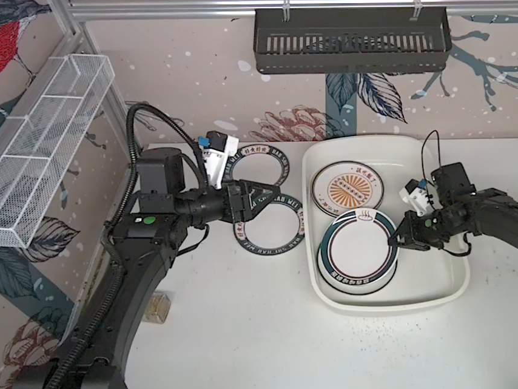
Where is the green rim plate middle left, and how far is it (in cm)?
(276, 230), 108.9 cm
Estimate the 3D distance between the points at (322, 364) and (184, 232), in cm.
42.4
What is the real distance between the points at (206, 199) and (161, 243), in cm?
13.3
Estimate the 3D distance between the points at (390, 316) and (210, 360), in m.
0.381
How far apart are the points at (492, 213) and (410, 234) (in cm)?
20.0
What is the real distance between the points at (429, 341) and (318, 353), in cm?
22.3
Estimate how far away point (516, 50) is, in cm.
106.5
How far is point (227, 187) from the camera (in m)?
0.682
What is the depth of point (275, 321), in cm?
91.1
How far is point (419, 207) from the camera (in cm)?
90.7
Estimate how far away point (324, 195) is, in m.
1.097
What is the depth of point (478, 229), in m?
0.718
